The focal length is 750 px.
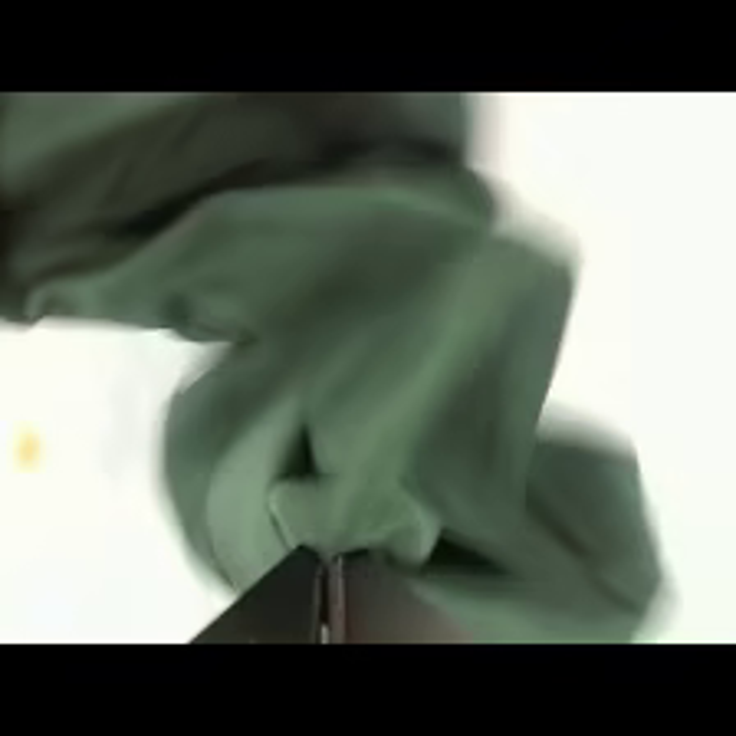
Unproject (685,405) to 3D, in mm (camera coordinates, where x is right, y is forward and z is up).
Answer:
(148, 306, 1)

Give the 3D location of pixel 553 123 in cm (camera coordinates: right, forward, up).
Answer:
(9.6, 31.1, 11.8)

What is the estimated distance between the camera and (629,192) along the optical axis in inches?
11.91

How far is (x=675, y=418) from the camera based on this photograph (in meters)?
0.307

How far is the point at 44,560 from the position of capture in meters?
0.533

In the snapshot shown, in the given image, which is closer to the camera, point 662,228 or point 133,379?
point 662,228

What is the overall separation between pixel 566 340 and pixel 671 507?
0.081 meters

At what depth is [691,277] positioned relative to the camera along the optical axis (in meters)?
0.298

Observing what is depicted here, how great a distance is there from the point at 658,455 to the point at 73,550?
1.241 feet

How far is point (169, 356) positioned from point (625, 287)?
10.34 inches

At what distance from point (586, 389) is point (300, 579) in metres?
0.207

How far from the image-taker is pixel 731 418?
29.8 centimetres

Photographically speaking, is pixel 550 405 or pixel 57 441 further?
pixel 57 441

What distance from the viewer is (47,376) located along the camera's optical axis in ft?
1.739

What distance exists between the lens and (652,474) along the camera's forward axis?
31.2 centimetres

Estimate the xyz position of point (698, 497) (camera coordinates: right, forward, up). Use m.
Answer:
(0.152, 0.303, -0.036)

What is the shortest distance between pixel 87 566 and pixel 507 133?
1.229 feet

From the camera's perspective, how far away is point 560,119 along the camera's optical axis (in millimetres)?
309

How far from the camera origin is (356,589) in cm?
15.6

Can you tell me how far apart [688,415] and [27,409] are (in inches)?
16.99
